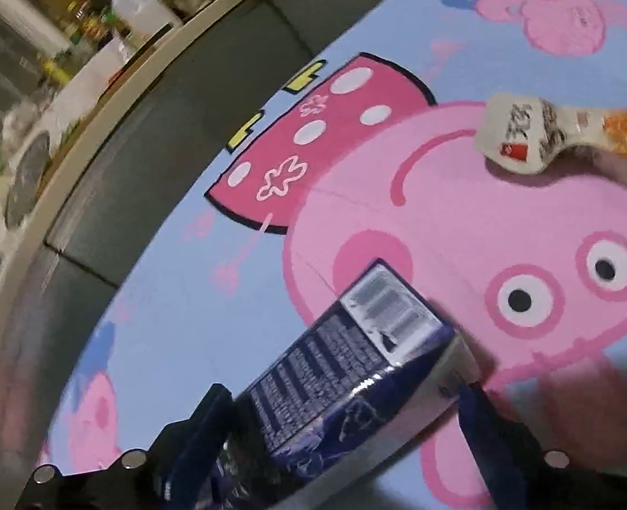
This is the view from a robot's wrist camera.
### how far away is the spot at pixel column 300, row 242 from the camera in this shot
Answer in metres. Leave out the unit.
0.213

### Range to the spot at pixel column 447, row 264, in metres? Leave out the unit.
0.156

### Need depth of the spot at pixel column 315, row 216 from the camera. Answer in metres. Leave out the unit.
0.218

### How much more distant than the spot at pixel column 458, row 100 is the spot at pixel column 261, row 17, in metres? Leave out the unit.
0.522

